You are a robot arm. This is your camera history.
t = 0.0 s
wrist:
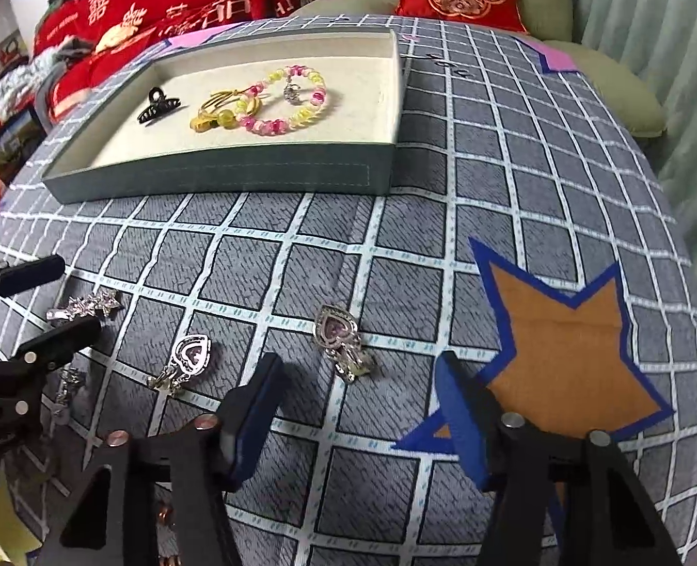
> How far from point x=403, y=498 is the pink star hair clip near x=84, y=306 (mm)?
195 millimeters
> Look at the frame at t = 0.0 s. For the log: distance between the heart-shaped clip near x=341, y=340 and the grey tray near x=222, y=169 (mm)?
112 millimeters
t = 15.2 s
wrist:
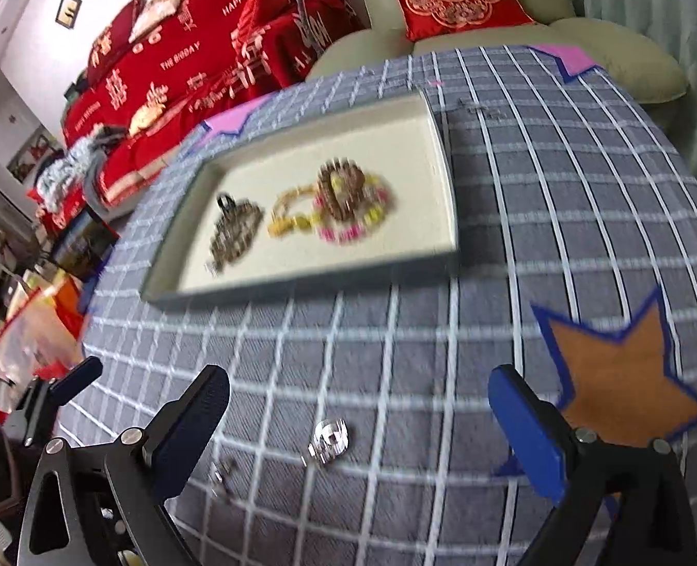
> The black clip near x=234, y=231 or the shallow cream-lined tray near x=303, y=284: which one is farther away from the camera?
The black clip
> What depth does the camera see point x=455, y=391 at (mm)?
164 millimeters
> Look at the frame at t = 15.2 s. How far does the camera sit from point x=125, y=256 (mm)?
398 millimeters
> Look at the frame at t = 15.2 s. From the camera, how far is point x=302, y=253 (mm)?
256 millimeters
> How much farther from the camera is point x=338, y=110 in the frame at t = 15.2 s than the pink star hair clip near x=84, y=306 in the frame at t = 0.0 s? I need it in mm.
167 millimeters
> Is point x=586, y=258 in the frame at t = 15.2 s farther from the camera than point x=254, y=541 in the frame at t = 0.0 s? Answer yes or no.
Yes
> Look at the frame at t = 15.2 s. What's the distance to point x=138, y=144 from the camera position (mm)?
1174 millimeters
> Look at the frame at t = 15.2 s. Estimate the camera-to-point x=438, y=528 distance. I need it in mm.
127 millimeters
